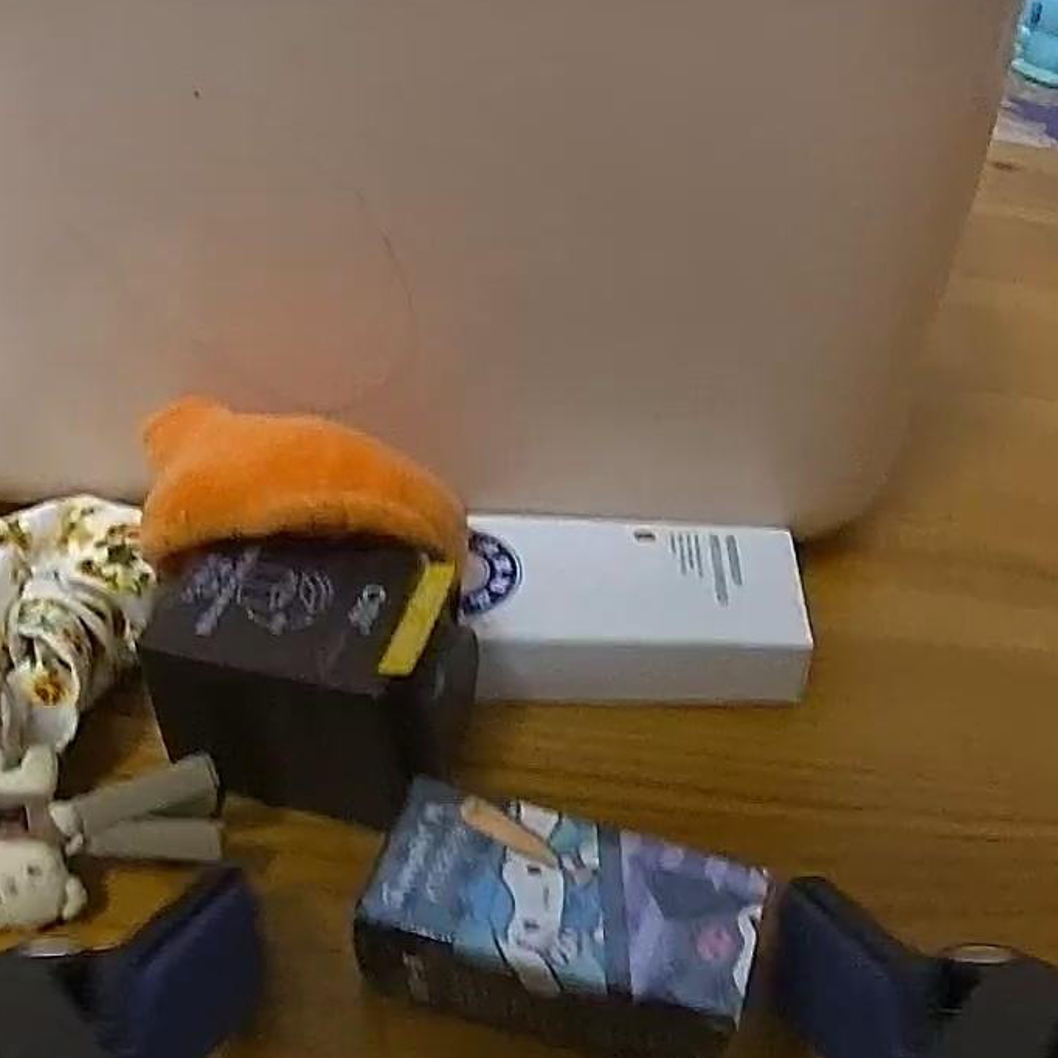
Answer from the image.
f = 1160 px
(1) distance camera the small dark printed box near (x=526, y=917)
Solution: Approximately 13.4 cm.
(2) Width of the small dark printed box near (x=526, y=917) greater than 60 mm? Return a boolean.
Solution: False
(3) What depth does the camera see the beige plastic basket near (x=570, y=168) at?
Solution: Approximately 15.2 cm.
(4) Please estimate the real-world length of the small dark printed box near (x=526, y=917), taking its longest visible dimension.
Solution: Approximately 4.7 cm.
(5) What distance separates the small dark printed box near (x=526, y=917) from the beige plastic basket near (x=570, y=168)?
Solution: Approximately 9.9 cm.
